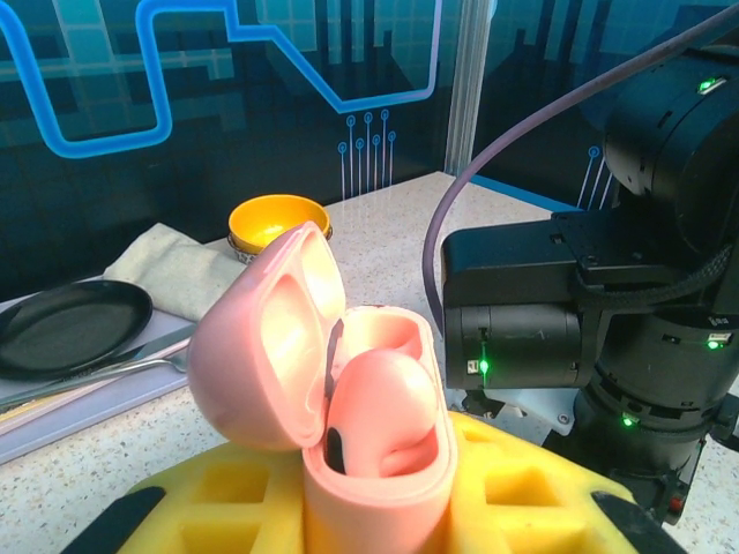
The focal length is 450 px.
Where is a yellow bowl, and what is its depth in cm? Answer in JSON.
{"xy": [262, 218], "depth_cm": 53.9}
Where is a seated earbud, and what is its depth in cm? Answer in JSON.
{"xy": [383, 409], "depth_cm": 5.8}
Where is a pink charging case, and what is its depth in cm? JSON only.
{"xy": [258, 354], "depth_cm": 4.9}
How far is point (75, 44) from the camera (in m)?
0.444
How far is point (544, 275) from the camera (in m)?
0.168
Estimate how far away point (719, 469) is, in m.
0.332
